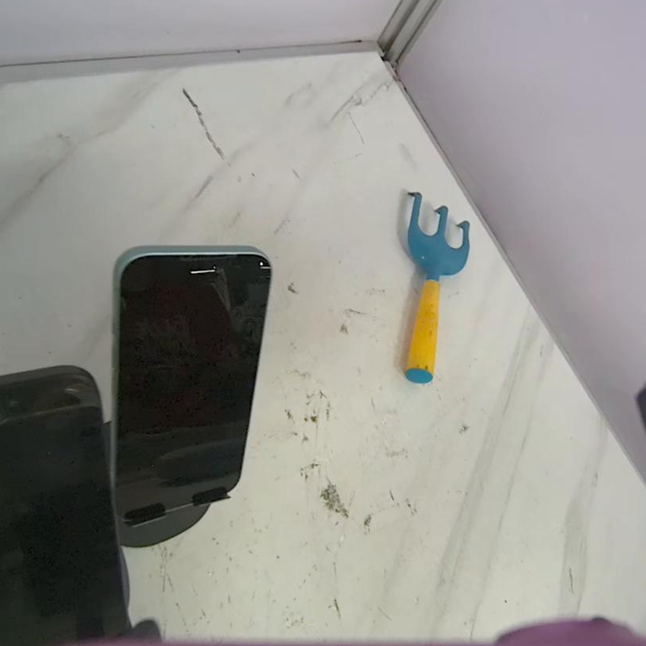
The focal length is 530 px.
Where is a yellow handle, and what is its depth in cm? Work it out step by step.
Position in the image: (422, 345)
Edges: (418, 382), (431, 280)
Size in the image = sqrt((431 - 418)^2 + (382 - 280)^2) = 103 px
Physical size ≈ 10.2 cm
Depth = focal length * physical size / size in the image = 530 * 10.2 / 103 = 52.5 cm
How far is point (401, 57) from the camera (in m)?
0.714
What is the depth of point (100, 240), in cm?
39.3
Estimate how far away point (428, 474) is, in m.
0.470
